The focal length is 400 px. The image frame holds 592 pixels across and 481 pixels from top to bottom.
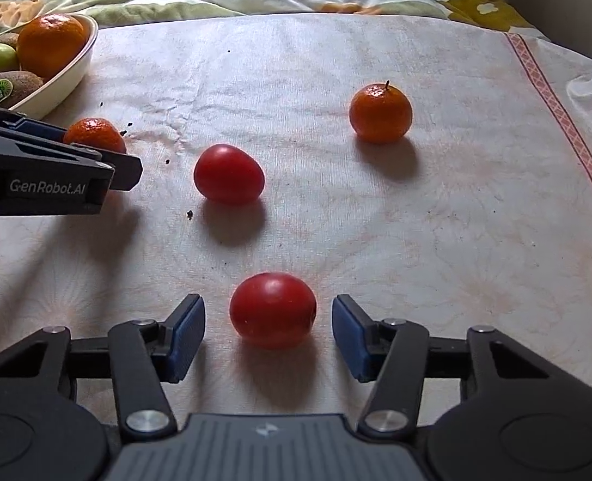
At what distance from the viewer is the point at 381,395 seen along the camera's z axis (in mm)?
69

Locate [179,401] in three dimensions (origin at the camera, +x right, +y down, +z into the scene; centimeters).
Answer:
(-4.6, 6.6, 15.1)

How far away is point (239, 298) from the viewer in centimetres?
13.7

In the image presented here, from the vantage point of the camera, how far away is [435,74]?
11.26 inches

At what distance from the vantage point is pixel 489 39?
31.6 centimetres

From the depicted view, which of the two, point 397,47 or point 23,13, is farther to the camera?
point 23,13

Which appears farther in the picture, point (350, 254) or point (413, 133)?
point (413, 133)

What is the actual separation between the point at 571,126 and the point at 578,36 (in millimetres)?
835

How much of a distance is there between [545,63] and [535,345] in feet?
0.88

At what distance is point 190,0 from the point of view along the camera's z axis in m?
0.74

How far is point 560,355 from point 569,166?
13.9cm

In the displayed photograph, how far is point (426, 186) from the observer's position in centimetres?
21.7

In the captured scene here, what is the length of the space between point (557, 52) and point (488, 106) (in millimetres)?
132

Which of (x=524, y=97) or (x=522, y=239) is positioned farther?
(x=524, y=97)

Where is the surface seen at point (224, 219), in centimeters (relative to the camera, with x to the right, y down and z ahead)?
(-3.6, -1.0, 20.4)

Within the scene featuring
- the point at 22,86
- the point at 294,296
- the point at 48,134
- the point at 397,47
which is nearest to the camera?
the point at 294,296

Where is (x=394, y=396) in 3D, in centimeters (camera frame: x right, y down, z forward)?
(1.8, 2.8, 6.8)

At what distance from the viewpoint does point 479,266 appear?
18.7 cm

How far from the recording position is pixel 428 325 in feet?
0.56

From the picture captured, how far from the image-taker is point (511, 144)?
0.787ft

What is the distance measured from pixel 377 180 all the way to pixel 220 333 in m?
0.12

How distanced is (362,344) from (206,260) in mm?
107

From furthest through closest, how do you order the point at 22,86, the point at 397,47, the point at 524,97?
the point at 397,47 → the point at 524,97 → the point at 22,86
